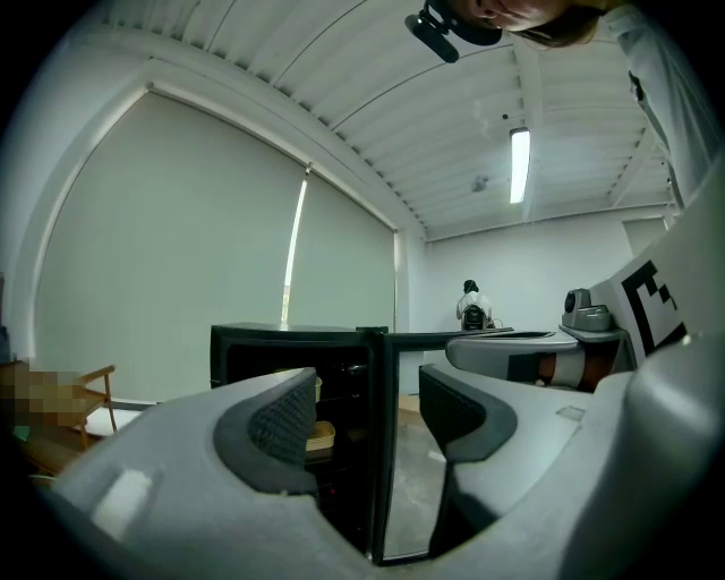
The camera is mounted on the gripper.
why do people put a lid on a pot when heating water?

The lid traps heat and steam, so the water boils faster.

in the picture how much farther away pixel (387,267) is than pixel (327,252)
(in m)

0.9

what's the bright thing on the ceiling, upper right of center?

It's a long ceiling light that's switched on.

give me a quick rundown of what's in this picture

A wide-angle view past an open gripper shows a black cabinet with its door open in a white room, with large pale blinds on the left, a wooden chair, and a person leaning in at the top right.

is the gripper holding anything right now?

No, there's nothing between the gripper's jaws.

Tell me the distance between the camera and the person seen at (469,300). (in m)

2.2

